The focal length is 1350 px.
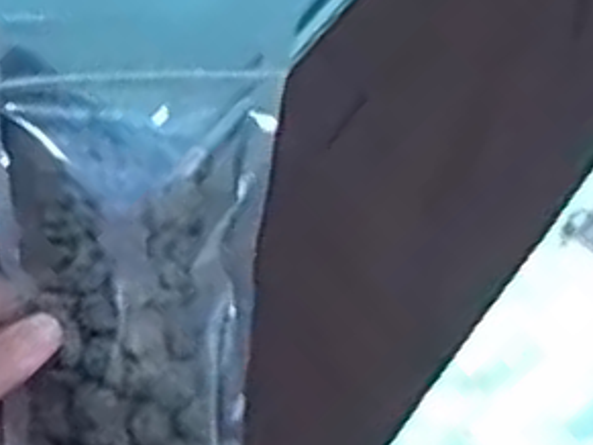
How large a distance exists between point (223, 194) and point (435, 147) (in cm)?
30.7

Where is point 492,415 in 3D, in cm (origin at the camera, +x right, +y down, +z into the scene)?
(9.5, 9.4, 67.3)

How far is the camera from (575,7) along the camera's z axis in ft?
2.431

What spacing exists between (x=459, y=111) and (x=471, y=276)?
0.093 m

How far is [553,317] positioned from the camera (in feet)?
2.250

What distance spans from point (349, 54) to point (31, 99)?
0.354 m

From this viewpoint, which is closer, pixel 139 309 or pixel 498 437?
pixel 139 309

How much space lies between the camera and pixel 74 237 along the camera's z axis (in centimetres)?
41.1

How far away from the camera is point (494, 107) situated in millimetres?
725

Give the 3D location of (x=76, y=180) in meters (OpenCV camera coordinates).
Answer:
(-0.067, -0.013, 0.408)

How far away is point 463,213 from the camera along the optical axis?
70.5cm

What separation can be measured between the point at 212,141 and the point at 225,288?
0.160ft

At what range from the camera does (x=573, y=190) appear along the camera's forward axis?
70.2 centimetres

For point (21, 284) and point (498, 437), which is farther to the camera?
point (498, 437)

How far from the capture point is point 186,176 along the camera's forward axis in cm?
42.4

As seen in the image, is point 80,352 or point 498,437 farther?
point 498,437

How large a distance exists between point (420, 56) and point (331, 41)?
4.9 cm

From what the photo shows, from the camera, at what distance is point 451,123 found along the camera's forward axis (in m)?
0.724

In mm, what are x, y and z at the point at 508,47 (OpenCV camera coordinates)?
(113, -94, 737)

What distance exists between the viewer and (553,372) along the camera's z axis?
680mm

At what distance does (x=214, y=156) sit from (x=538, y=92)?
0.338 m
